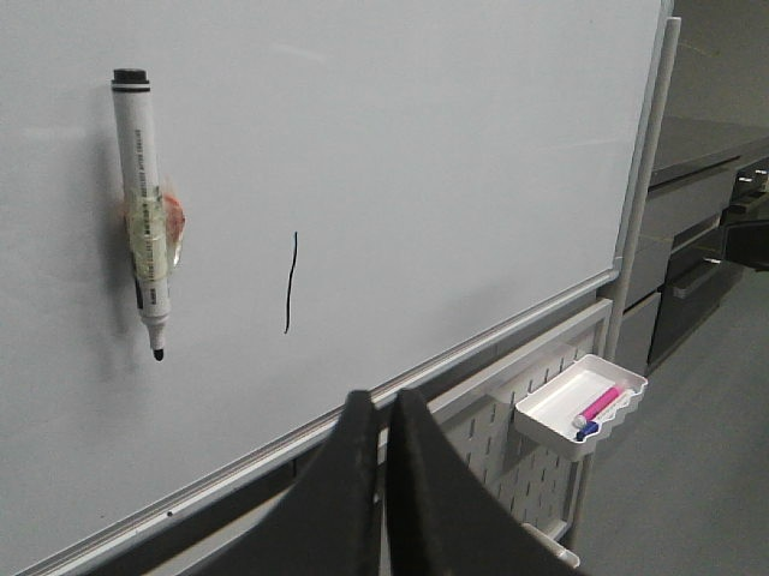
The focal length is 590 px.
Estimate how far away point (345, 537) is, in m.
0.067
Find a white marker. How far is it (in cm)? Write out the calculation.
Position in the image: (145, 215)
Opposite edges: (129, 69), (161, 359)
Size in pixels = sqrt((161 - 129)^2 + (359 - 69)^2) = 292 px
Real size ≈ 13.6 cm
Distance = focal length * real size / size in pixels = 590 * 13.6 / 292 = 27.5 cm
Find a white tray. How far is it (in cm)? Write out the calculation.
Position in the image: (546, 413)
Opposite edges: (555, 378), (610, 433)
Size in pixels = sqrt((610 - 555)^2 + (433 - 378)^2) = 78 px
Real size ≈ 9.5 cm
Distance = focal length * real size / size in pixels = 590 * 9.5 / 78 = 71.9 cm
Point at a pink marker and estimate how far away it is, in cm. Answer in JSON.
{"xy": [615, 390], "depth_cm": 73.7}
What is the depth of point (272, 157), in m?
0.319
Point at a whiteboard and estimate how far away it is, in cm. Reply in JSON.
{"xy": [439, 147], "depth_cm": 43.2}
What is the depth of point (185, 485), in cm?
33.4
